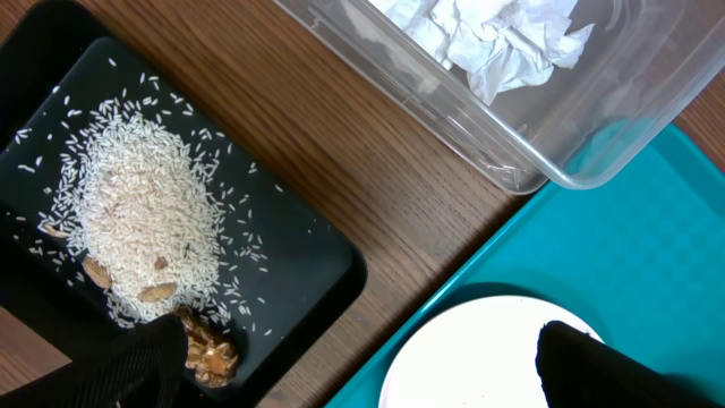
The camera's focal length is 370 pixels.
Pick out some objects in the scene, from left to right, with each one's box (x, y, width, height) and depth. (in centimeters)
1. black tray: [0, 1, 366, 405]; 25.7 cm
2. white rice pile: [44, 113, 180, 213]; 27.1 cm
3. brown almond: [82, 256, 30, 33]; 27.7 cm
4. brown almond: [137, 282, 40, 21]; 28.0 cm
5. clear plastic container: [276, 0, 449, 194]; 25.8 cm
6. teal plastic tray: [327, 125, 398, 283]; 29.1 cm
7. crumpled white tissue: [370, 0, 224, 104]; 22.9 cm
8. white round plate: [379, 296, 223, 112]; 29.1 cm

